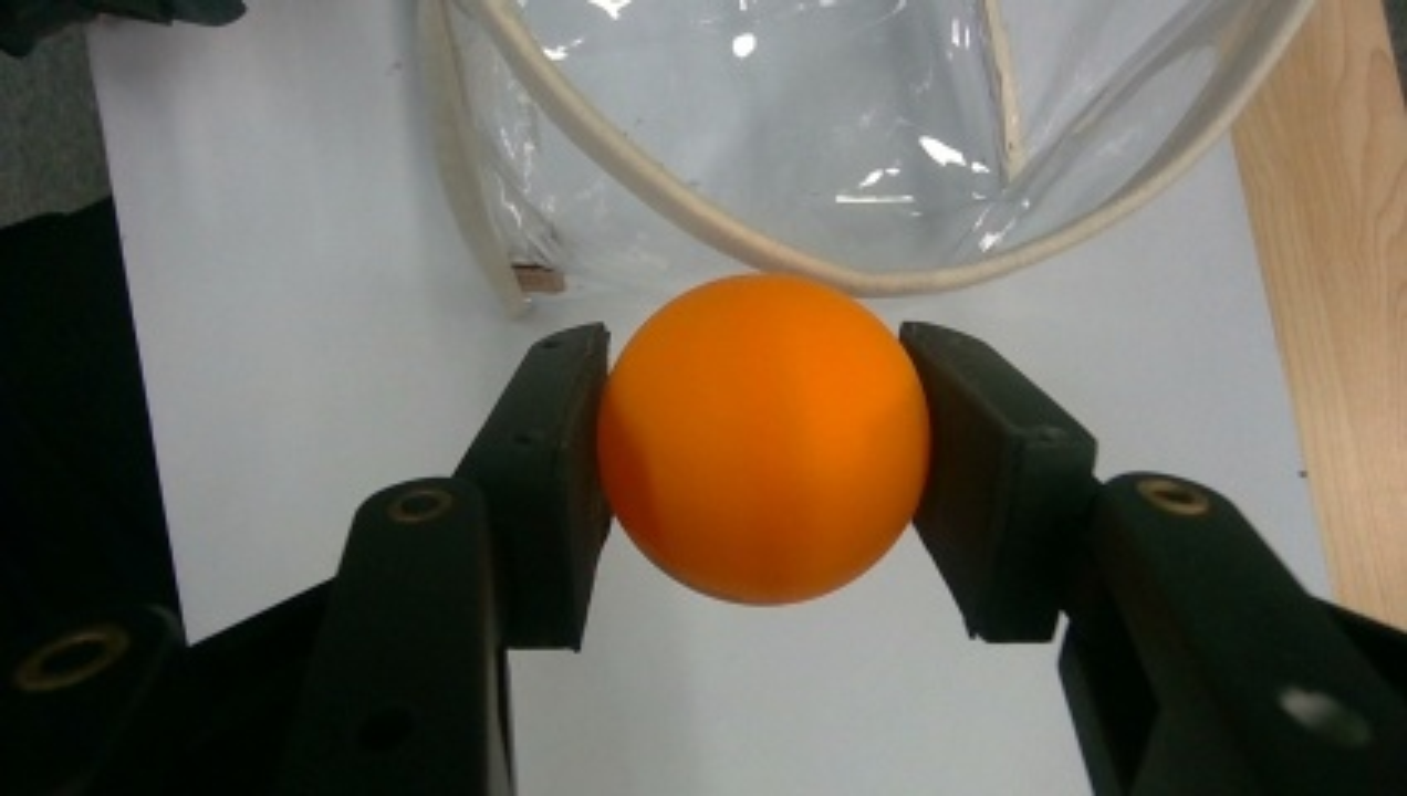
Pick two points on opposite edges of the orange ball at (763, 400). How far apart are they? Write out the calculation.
True span ~ 4.2 cm
Endpoints: (763, 276), (763, 601)
Span in the image = 601 - 276 = 325 px
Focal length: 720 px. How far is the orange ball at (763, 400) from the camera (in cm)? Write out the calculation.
Depth = focal length * true span / span in the image = 720 * 4.2 / 325 = 9.3 cm
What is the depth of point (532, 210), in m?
0.320
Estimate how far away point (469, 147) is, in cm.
17.0
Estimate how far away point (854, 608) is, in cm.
31.4
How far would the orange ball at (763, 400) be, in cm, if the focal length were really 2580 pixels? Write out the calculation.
Depth = focal length * true span / span in the image = 2580 * 4.2 / 325 = 33.3 cm
